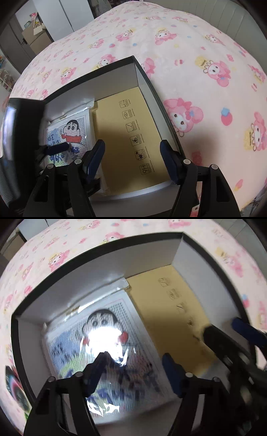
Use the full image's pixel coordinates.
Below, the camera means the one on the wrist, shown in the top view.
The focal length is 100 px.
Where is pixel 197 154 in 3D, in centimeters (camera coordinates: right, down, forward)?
(10.9, 6.7, 13.7)

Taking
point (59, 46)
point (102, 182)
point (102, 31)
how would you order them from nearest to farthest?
point (102, 182) → point (102, 31) → point (59, 46)

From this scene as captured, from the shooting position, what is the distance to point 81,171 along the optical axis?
0.068m

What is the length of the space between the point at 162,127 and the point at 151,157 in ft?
0.197

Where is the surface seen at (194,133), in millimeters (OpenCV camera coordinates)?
(108, 34, 153)

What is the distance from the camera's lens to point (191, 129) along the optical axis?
0.158 m

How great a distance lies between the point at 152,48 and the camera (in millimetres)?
271

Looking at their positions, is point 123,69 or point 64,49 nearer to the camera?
point 123,69

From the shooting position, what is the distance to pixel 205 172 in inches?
2.36

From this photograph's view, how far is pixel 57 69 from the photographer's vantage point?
370 mm

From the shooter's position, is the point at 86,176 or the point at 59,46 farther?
the point at 59,46

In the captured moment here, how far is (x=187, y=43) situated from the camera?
0.728 ft

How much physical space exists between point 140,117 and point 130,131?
0.034 m

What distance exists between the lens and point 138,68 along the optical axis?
0.546ft

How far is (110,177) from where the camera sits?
0.160m

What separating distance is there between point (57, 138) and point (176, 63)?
34.4cm

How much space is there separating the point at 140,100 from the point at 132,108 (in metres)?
0.027
